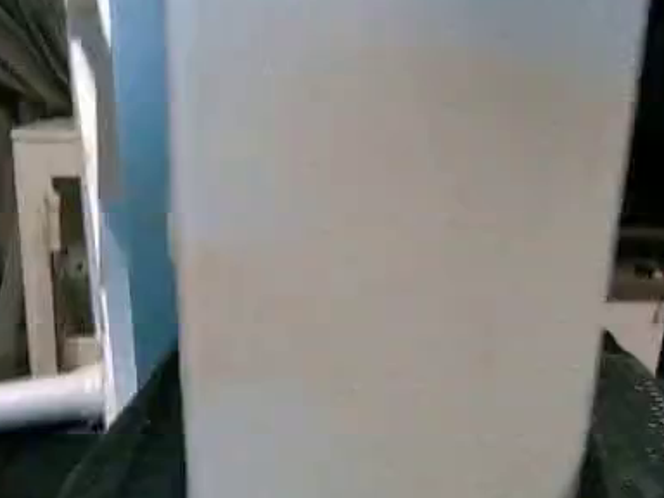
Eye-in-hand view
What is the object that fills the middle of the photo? It is a large, plain, pale object with a flat, blurry face, like a panel.
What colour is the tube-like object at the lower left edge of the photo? White
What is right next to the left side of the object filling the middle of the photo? A blue vertical strip is next to its left side.
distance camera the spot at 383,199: 6.1 centimetres
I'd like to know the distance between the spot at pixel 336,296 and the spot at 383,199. 1.0 centimetres
